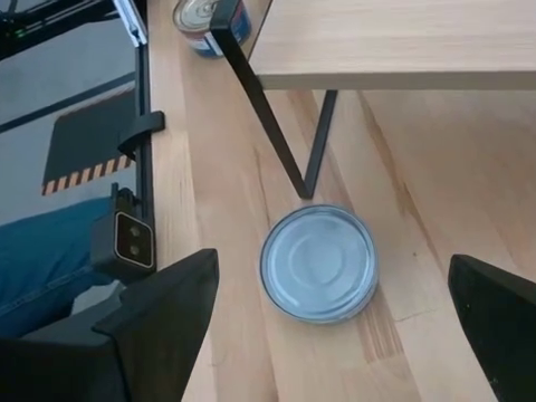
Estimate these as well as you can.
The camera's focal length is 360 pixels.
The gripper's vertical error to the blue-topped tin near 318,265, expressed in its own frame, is 7.5 centimeters down.
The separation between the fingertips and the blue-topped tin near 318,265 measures 14.9 centimeters.
